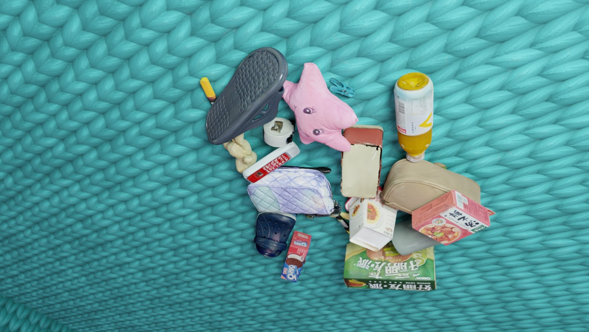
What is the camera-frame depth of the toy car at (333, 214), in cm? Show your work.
Edges: (307, 217), (337, 201)
True span across the line of sight ≈ 8.8 cm
Span in pixels = sqrt((337 - 307)^2 + (217 - 201)^2) = 34 px
Focal length ≈ 420 px
Distance = focal length * true span / span in pixels = 420 * 8.8 / 34 = 108.7 cm
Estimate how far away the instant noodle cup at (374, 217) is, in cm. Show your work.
Edges: (378, 191), (378, 250)
True span across the line of sight ≈ 13.9 cm
Span in pixels = 250 - 191 = 59 px
Distance = focal length * true span / span in pixels = 420 * 13.9 / 59 = 98.9 cm
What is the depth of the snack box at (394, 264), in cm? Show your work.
Edges: (344, 264), (434, 267)
True span across the line of sight ≈ 24.6 cm
Span in pixels = sqrt((434 - 344)^2 + (267 - 264)^2) = 90 px
Distance = focal length * true span / span in pixels = 420 * 24.6 / 90 = 114.8 cm
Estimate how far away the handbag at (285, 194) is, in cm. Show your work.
Edges: (247, 189), (332, 193)
True span across the line of sight ≈ 20.6 cm
Span in pixels = sqrt((332 - 247)^2 + (193 - 189)^2) = 85 px
Distance = focal length * true span / span in pixels = 420 * 20.6 / 85 = 101.8 cm
